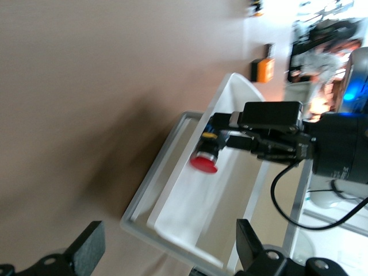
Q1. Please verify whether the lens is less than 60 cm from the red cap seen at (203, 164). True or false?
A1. true

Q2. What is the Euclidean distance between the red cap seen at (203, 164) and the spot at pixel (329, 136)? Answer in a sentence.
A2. A straight line from the red cap seen at (203, 164) to the spot at pixel (329, 136) would be 0.156 m long.

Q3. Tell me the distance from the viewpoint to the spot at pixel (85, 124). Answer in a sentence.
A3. The range from the camera to the spot at pixel (85, 124) is 0.324 m.

